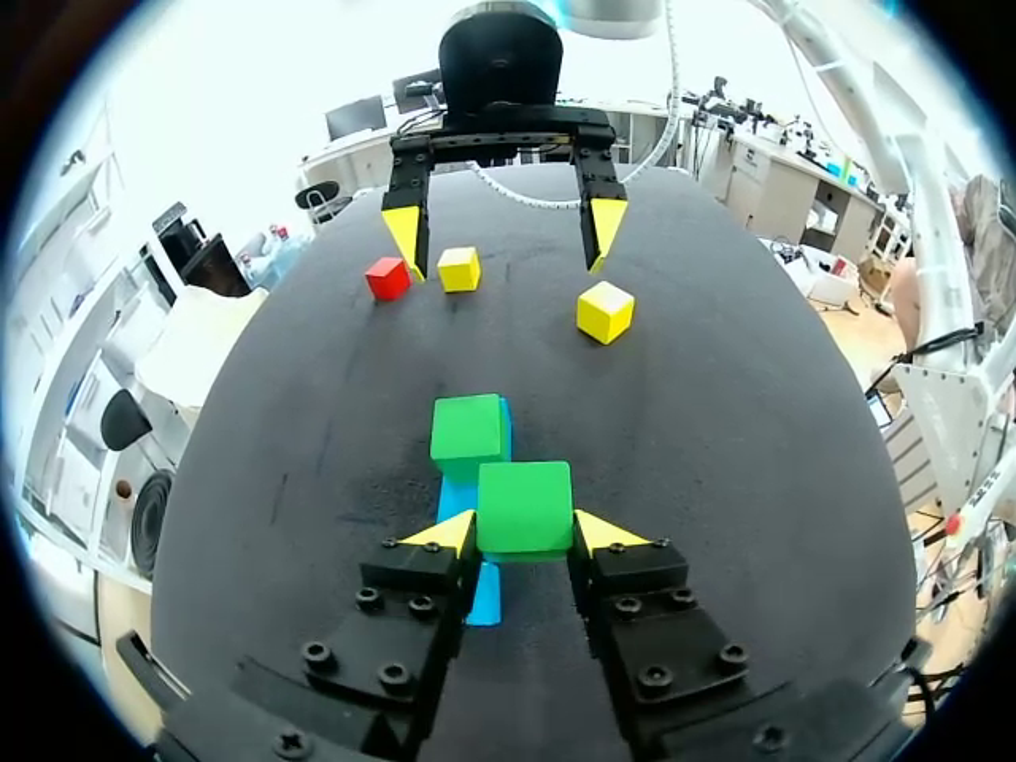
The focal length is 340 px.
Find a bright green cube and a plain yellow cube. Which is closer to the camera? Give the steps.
Bright green cube: pixel (524, 505), depth ≈ 10.4 cm
Plain yellow cube: pixel (604, 311), depth ≈ 22.6 cm
Comparison: 10.4 < 22.6
Closer: bright green cube
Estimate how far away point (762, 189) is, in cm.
119.7
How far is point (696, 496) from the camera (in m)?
0.171
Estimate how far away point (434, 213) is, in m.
0.431
